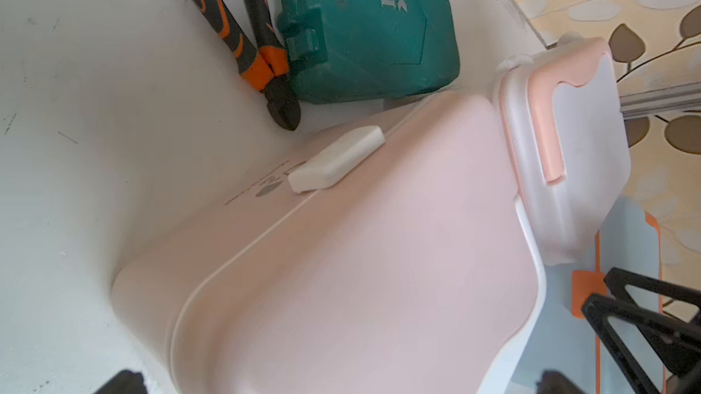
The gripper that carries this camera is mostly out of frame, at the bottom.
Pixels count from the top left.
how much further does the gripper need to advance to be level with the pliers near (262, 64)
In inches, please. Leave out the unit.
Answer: 9.1
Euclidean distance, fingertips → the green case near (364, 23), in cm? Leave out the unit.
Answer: 27.1
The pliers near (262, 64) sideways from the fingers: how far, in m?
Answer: 0.058 to the left
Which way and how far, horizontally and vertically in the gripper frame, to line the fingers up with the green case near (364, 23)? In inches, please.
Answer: 0.7 to the right, 1.7 up
